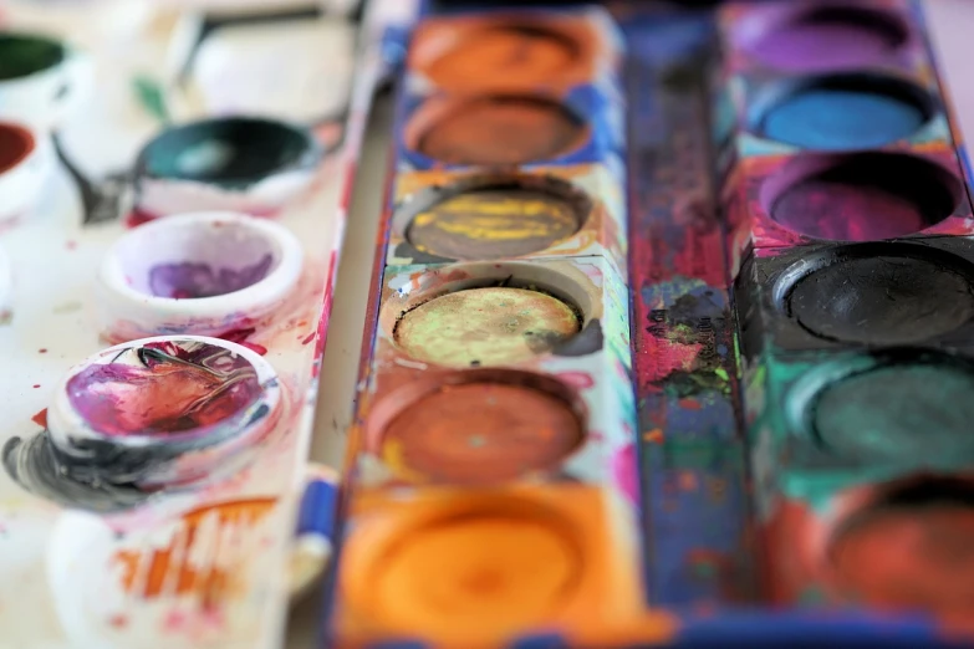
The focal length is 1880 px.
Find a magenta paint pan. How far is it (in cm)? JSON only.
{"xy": [860, 195], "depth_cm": 29.5}
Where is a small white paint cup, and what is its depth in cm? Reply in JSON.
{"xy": [197, 275], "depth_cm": 29.3}
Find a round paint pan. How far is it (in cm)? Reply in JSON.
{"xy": [467, 568], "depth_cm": 23.4}
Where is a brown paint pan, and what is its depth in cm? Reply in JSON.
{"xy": [477, 427], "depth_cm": 25.2}
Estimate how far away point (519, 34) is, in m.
0.346
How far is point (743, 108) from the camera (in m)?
0.311
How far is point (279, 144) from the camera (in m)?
0.322
